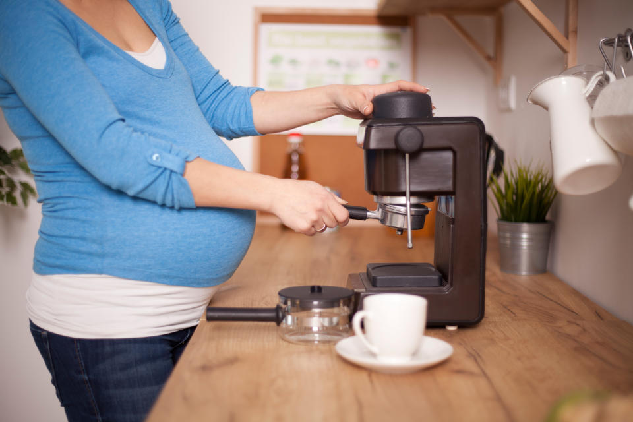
**Question:** Let me know the depth of the hanging white mug near (576, 136).
1. 7 feet 2. 1 foot 3. 2 feet 4. 4 feet
**Answer:** 4

**Question:** Tell me the distance from the viewpoint to the metal plant pot.
1. 5 feet 2. 10 feet
**Answer:** 1

**Question:** What's the distance to the machine drip tray from the camera position?
1. 2 feet 2. 4 feet
**Answer:** 2

**Question:** Can you tell how far the carafe lid near (315, 296) is from the camera?
1. 4 feet 2. 6 feet 3. 10 feet
**Answer:** 1

**Question:** What depth would a depth sensor at the camera report for the white saucer?
1. 3 feet 2. 5 feet
**Answer:** 1

**Question:** How far does the camera sit from point (417, 113)?
1. 4 feet 2. 3 feet 3. 2 feet 4. 7 feet
**Answer:** 1

